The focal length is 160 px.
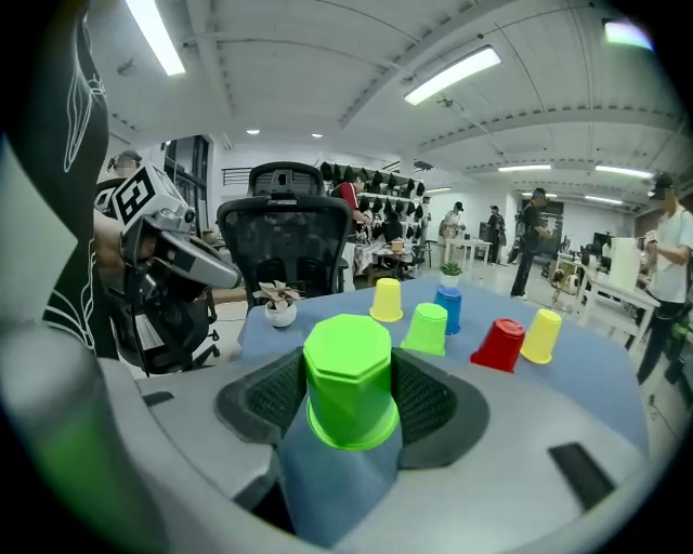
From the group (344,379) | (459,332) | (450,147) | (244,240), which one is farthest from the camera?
(450,147)

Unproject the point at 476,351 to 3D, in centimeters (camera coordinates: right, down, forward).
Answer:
(20.5, 12.9, 20.9)

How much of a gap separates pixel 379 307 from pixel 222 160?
8081mm

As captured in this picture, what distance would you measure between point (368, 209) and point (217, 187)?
6525 mm

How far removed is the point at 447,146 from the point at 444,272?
4133 mm

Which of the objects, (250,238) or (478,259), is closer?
(250,238)

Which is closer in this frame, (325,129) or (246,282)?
(246,282)

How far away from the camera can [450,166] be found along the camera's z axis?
365.5cm

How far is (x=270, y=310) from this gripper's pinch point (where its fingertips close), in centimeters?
23.2

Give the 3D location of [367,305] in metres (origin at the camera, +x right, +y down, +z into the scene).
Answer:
(0.045, 0.086, 0.403)

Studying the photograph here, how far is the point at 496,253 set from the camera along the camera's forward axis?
12.658ft

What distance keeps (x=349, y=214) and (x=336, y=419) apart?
630 millimetres

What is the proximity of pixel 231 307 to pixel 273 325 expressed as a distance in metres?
2.132

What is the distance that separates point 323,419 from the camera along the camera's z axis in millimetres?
84

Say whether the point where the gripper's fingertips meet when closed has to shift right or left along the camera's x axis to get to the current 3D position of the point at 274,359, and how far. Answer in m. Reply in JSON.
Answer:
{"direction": "left", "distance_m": 0.030}

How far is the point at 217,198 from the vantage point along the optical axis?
16.964 feet

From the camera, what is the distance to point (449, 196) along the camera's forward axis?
5.038m

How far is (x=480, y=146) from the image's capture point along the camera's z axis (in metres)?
2.474

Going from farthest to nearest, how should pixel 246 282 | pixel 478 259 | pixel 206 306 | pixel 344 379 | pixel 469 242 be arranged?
pixel 478 259
pixel 469 242
pixel 206 306
pixel 246 282
pixel 344 379

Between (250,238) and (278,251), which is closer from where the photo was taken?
(250,238)

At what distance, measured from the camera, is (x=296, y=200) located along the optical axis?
20.30 inches

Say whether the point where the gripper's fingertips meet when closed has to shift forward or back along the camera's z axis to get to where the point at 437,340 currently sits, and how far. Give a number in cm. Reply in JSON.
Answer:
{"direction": "forward", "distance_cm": 10.2}

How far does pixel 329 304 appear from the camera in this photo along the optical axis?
40.7 centimetres

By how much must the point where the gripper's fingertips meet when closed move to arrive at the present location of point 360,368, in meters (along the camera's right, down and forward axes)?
(0.012, -0.008, -0.037)

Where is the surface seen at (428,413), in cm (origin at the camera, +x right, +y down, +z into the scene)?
(3.4, 6.2, 5.4)

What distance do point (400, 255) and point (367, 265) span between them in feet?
1.751

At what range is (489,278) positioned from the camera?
9.425 ft
